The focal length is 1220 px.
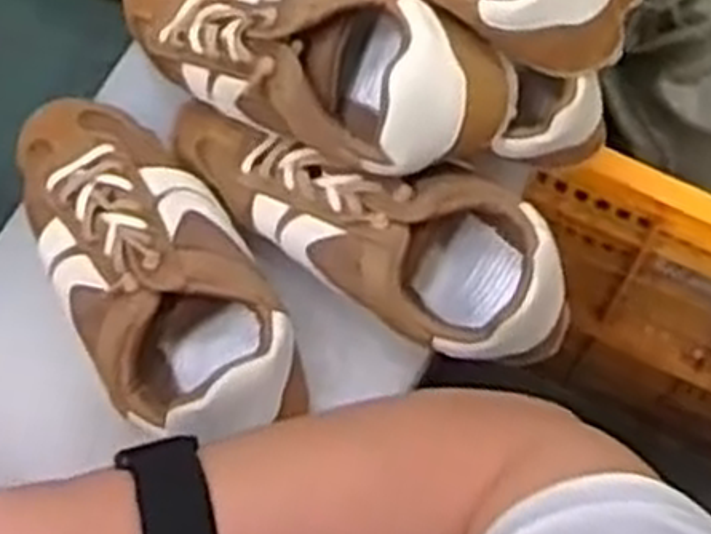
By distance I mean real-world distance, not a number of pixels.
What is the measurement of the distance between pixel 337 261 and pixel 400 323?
0.147ft

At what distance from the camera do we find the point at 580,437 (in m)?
0.412

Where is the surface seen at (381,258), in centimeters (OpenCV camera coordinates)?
(1.3, -0.4, 61.2)

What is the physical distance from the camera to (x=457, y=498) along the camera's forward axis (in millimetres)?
397

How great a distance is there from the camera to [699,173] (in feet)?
2.816

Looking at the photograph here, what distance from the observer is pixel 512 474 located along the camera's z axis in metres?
0.401

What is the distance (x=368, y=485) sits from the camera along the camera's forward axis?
40.3 centimetres

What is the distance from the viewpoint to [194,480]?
394 mm

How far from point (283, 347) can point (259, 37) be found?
0.155m

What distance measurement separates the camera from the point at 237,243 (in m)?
0.635

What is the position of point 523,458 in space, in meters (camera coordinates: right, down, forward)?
(0.055, 0.063, 0.404)

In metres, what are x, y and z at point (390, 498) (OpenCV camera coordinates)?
(0.012, 0.075, 0.400)

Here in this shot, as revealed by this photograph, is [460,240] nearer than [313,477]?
No

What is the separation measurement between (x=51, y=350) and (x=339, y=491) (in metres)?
0.308

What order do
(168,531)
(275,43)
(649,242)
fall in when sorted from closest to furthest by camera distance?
(168,531), (275,43), (649,242)

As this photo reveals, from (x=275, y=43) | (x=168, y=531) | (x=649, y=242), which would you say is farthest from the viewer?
(x=649, y=242)

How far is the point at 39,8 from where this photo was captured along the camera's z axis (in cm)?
82.1

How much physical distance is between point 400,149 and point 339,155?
4.8 centimetres

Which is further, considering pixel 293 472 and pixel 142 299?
pixel 142 299

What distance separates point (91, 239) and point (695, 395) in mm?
788

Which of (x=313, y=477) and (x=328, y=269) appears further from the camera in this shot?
(x=328, y=269)

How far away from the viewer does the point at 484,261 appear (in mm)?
672

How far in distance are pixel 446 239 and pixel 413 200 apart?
4.7 centimetres
